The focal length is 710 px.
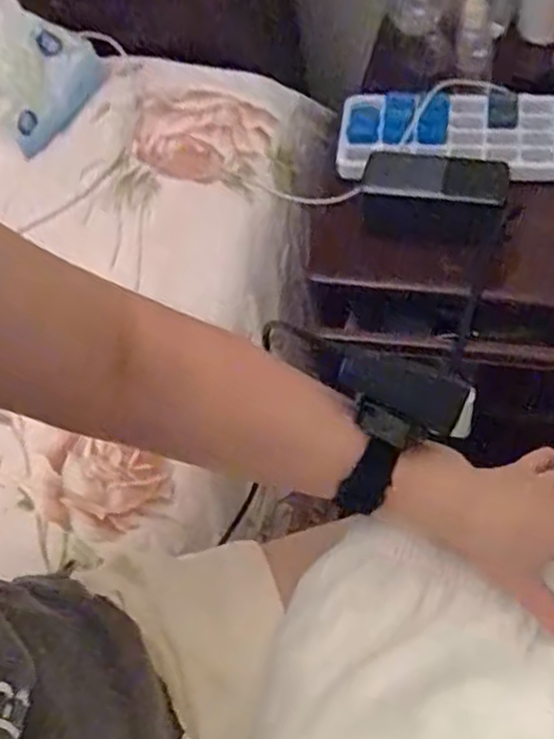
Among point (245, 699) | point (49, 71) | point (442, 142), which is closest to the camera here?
point (245, 699)

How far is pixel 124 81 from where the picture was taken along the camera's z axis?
878mm

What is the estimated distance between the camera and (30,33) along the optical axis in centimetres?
86.3

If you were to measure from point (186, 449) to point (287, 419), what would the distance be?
0.194ft

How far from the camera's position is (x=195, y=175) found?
0.784 meters

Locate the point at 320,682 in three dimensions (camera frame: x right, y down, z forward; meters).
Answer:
(0.025, 0.191, 0.407)

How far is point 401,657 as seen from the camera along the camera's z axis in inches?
15.95

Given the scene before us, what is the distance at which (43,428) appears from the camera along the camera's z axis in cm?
65.0

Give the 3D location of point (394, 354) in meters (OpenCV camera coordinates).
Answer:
(0.119, -0.009, 0.714)

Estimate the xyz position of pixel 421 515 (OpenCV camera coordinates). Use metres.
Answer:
(0.090, 0.091, 0.425)

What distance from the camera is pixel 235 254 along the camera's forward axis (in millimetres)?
748

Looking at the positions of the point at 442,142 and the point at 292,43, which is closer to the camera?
the point at 442,142

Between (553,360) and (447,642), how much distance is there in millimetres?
338

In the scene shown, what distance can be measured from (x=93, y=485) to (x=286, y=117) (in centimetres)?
45.6

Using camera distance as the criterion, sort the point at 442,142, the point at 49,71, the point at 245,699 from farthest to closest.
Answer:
the point at 49,71
the point at 442,142
the point at 245,699

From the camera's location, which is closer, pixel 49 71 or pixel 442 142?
pixel 442 142

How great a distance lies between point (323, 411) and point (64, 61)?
594mm

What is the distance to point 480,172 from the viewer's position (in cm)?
69.7

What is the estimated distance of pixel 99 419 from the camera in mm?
395

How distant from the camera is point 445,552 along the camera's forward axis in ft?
1.426

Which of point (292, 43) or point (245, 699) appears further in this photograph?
point (292, 43)

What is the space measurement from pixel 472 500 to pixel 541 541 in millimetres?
61

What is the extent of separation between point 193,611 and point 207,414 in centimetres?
13.6
